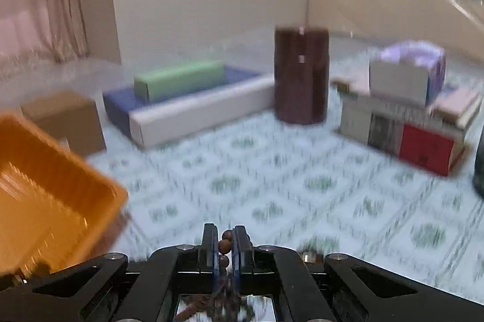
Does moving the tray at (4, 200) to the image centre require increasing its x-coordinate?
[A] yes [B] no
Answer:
[A] yes
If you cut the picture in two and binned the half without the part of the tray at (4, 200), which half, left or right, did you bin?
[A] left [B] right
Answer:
[B] right
